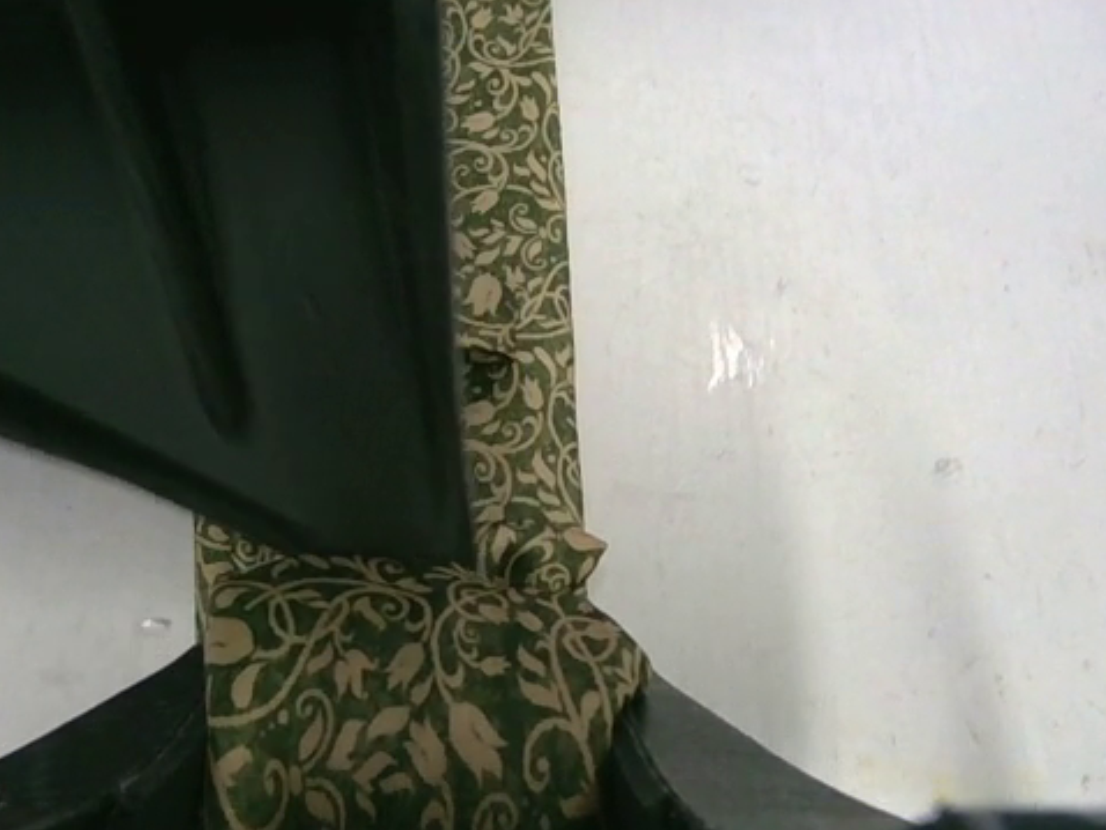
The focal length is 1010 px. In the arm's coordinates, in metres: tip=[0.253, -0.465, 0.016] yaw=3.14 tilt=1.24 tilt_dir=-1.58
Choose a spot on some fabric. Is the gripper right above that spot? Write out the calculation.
Fabric: pixel (417, 694)
Where the gripper would land: (430, 613)
Offset right in the image ~ 0.000 m
Offset up in the image ~ -0.019 m
Image right, in the arm's axes = (cos(yaw), sin(yaw)) = (cos(3.14), sin(3.14)) = (-1.000, 0.002)
Image up, in the arm's axes = (-sin(yaw), cos(yaw)) = (-0.002, -1.000)
Move = offset right * image right + offset up * image up = 0.000 * (-1.000, 0.002) + (-0.019) * (-0.002, -1.000) = (0.000, 0.019) m
Goal = tip + move = (0.253, -0.465) + (0.000, 0.019) = (0.253, -0.446) m
Distance to move = sqrt(0.000**2 + 0.019**2) = 0.019 m
Lined up (within 0.02 m)? 0.019 < 0.02, so yes
